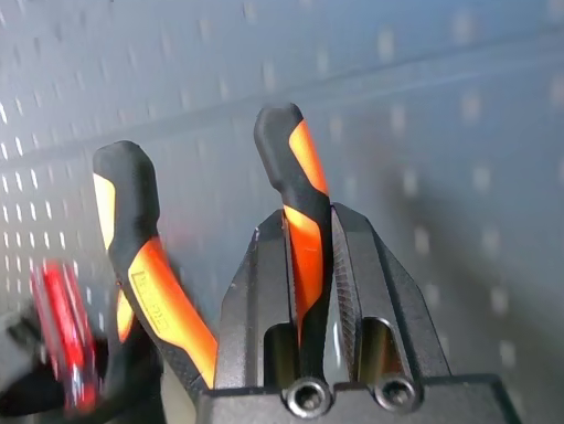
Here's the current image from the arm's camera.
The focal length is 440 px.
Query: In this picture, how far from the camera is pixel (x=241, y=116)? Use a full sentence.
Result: In this image, the depth of pixel (x=241, y=116) is roughly 21.8 cm.
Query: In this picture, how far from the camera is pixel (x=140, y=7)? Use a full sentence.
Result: In this image, the depth of pixel (x=140, y=7) is roughly 23.1 cm.
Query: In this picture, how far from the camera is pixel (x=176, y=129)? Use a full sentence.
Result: In this image, the depth of pixel (x=176, y=129) is roughly 24.7 cm.
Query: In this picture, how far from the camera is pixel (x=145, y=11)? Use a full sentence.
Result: In this image, the depth of pixel (x=145, y=11) is roughly 23.0 cm.
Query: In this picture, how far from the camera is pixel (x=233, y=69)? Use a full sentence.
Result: In this image, the depth of pixel (x=233, y=69) is roughly 21.2 cm.
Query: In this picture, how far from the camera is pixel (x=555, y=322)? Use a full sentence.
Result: In this image, the depth of pixel (x=555, y=322) is roughly 16.5 cm.
